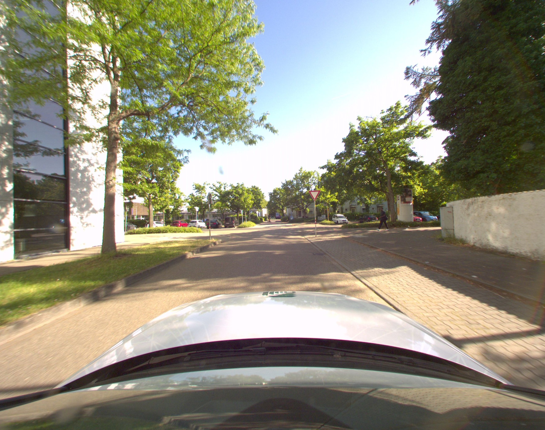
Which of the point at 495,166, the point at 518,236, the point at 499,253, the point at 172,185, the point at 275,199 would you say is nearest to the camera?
the point at 518,236

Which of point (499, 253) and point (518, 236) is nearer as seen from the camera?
point (518, 236)

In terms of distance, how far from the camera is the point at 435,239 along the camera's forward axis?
8.96 metres

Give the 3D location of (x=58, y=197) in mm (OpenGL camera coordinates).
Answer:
(-45377, 3270, -42417)

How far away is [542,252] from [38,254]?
1847 centimetres

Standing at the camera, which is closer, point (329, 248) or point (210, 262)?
point (210, 262)

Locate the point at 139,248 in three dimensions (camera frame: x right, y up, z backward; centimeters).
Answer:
(-719, -177, -1071)

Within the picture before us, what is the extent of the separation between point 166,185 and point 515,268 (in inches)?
952

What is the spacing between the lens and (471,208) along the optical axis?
7.25 meters

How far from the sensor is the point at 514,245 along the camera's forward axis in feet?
18.4

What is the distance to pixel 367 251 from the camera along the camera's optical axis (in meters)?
7.78

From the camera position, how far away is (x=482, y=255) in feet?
19.2

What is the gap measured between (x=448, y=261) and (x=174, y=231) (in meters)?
21.5

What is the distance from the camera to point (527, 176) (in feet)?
24.3

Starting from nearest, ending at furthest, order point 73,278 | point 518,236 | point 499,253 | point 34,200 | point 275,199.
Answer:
point 73,278 < point 518,236 < point 499,253 < point 34,200 < point 275,199

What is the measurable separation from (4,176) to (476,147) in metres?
18.5

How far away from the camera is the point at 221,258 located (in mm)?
7788

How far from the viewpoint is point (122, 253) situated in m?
7.14

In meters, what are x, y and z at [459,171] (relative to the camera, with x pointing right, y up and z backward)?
(7.30, 1.68, -8.13)

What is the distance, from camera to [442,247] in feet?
23.6

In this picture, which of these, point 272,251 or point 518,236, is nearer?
point 518,236

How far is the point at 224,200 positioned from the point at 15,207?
2937 centimetres

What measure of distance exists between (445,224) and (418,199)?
53439 mm
